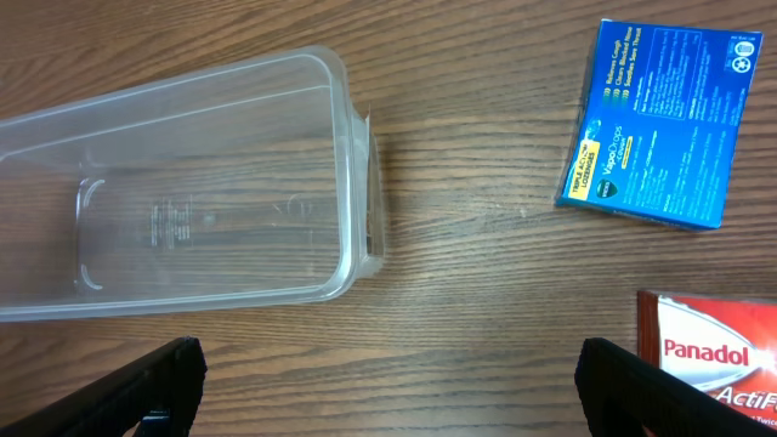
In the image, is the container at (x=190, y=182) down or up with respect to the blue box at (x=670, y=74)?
down
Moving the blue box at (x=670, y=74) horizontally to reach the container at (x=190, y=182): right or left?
left
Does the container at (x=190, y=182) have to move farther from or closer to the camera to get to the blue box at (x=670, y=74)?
closer
